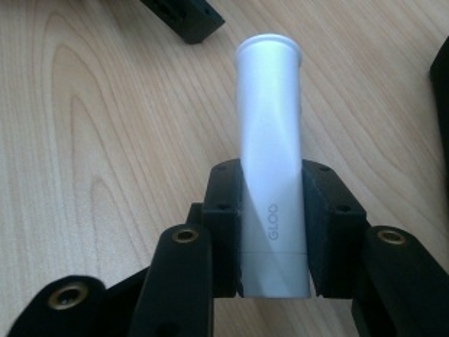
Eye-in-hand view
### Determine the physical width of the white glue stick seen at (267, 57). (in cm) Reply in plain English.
Edge to edge, the white glue stick seen at (267, 57) spans 1.7 centimetres.

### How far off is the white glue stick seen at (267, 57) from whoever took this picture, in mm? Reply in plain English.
Measured from the camera, the white glue stick seen at (267, 57) is 100 millimetres away.

